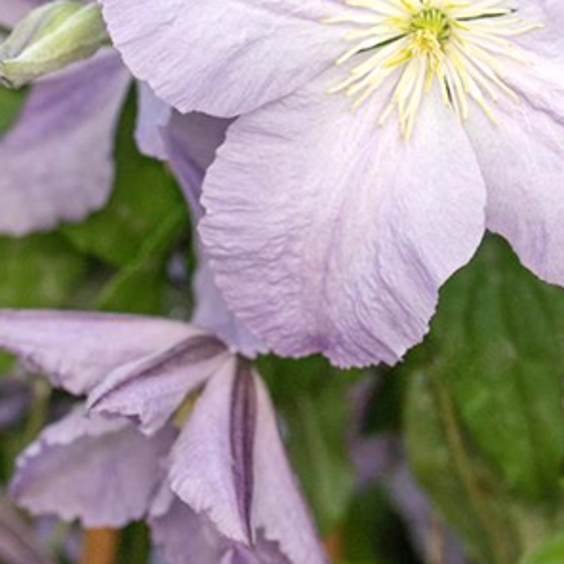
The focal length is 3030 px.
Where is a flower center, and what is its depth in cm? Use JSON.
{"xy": [431, 31], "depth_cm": 46.7}
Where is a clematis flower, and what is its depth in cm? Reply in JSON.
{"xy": [441, 42], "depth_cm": 46.9}
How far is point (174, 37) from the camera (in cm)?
45.0
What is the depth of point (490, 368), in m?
0.515
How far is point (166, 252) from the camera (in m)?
0.537
